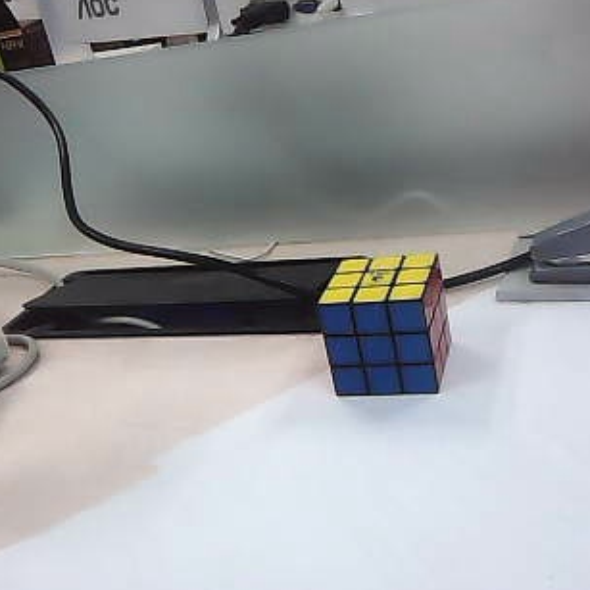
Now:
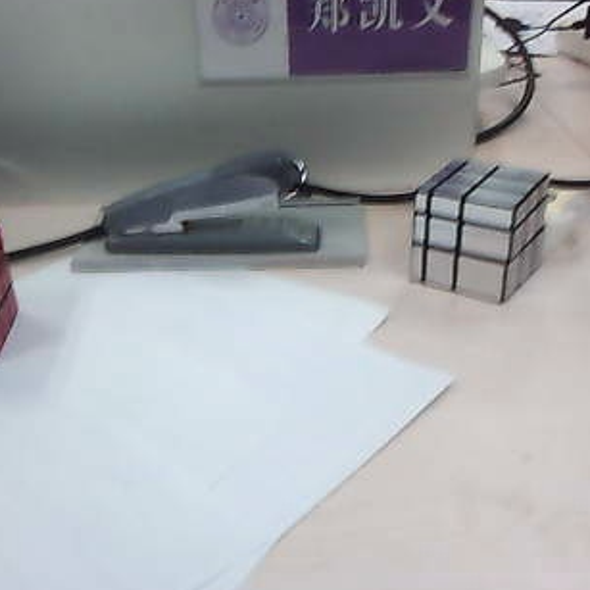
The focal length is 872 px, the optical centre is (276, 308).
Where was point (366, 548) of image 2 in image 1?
out of view
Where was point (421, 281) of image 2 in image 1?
out of view
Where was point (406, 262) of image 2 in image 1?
out of view
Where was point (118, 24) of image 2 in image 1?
[546, 50]
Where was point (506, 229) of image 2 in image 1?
out of view
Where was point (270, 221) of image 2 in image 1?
out of view
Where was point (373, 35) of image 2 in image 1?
out of view
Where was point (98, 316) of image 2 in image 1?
[534, 349]
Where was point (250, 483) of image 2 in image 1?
out of view
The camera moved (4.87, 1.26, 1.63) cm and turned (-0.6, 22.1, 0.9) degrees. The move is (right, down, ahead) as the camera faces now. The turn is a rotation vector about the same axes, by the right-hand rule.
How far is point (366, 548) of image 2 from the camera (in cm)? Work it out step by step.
Same point in image 1: out of view, so can't triangulate
Depth ≈ 32.3 cm
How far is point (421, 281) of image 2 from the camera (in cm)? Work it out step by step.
Same point in image 1: out of view, so can't triangulate
Depth ≈ 50.1 cm
